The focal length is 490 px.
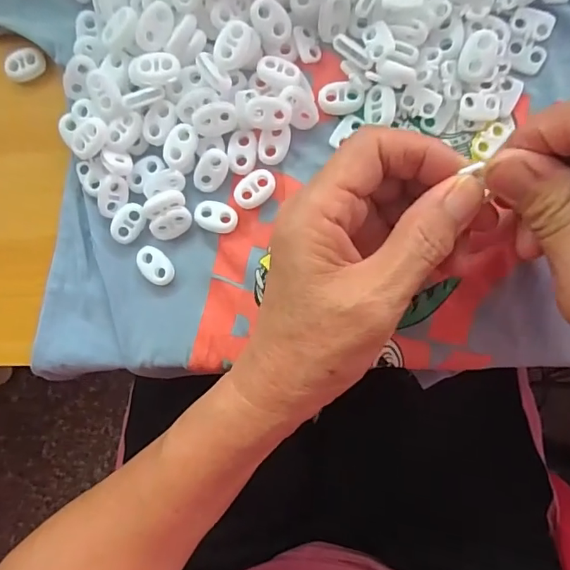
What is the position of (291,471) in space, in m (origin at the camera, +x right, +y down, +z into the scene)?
(0.003, 0.158, 0.408)

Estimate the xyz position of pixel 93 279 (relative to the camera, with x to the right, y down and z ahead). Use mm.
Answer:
(-106, -2, 262)

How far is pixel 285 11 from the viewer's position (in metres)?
0.253

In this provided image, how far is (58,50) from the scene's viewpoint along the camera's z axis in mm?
257

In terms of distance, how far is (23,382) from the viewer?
0.819 m

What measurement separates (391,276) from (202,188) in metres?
0.117

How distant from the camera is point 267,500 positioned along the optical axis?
395mm

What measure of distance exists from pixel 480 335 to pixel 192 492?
0.530 ft

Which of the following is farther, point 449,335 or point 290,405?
point 449,335

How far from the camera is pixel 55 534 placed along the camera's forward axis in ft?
0.789

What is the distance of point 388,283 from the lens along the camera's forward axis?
0.627ft

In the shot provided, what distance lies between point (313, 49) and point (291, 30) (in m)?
0.014

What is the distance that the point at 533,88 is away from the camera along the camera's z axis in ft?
0.847

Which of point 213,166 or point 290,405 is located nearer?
point 290,405

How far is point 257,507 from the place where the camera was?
15.39 inches

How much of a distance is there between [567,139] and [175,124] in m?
0.171

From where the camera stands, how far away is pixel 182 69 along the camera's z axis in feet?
0.818

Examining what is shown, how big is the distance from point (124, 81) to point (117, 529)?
224 millimetres

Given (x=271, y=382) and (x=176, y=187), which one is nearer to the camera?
(x=271, y=382)

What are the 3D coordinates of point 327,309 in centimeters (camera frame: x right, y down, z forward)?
(1.5, 1.0, 19.2)

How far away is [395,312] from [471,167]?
6.4 cm
